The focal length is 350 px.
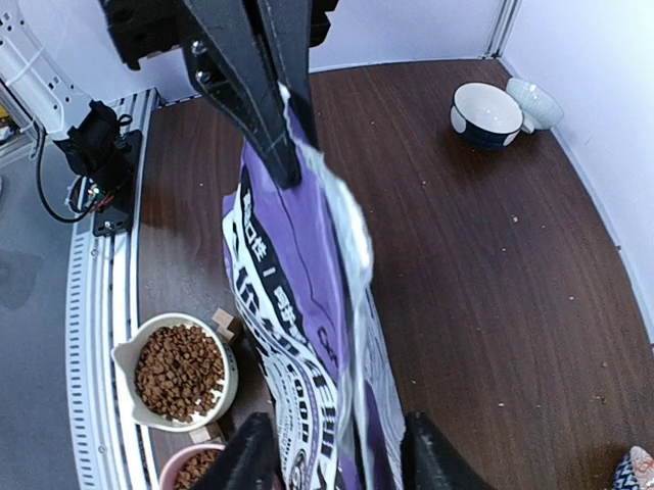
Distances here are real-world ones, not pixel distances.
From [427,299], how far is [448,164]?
208mm

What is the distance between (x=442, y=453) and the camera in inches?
2.59

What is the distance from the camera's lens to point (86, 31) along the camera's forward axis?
1.370 ft

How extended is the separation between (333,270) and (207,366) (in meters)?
0.307

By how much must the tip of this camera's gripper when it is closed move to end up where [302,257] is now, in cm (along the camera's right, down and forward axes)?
(-1.2, -4.9, 3.0)

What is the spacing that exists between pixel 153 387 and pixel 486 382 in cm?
37.0

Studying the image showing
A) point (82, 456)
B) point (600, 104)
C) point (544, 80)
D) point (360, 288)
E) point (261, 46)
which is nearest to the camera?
point (360, 288)

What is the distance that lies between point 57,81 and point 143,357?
13.46 inches

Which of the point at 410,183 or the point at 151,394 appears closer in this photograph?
the point at 151,394

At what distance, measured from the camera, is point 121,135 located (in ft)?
1.703

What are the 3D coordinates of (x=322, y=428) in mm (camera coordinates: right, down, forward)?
(-5, 94, 159)

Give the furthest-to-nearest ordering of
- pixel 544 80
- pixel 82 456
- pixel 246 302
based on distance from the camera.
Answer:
pixel 544 80, pixel 82 456, pixel 246 302

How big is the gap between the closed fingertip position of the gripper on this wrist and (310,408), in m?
0.105

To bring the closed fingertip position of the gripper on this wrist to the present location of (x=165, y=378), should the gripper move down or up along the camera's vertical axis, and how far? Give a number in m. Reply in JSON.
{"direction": "down", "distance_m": 0.085}

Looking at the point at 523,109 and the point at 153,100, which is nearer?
the point at 523,109

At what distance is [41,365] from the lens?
35.3cm

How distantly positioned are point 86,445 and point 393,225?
502 mm

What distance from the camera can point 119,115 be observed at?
1.790 ft

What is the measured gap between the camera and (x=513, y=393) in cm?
34.7

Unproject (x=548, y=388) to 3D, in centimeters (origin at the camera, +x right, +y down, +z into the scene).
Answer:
(26.8, 18.1, 34.6)

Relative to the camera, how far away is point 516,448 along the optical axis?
31.8 cm

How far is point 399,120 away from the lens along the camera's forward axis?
20.39 inches

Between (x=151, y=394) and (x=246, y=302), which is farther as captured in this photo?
(x=151, y=394)

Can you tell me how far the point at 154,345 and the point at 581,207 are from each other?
63.1 cm

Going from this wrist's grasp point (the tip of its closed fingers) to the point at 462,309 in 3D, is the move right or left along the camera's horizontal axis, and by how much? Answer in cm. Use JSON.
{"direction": "right", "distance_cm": 15.5}

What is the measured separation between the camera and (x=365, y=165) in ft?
1.576

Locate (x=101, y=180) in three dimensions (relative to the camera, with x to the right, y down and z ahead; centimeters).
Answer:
(-33.9, -9.2, 42.8)
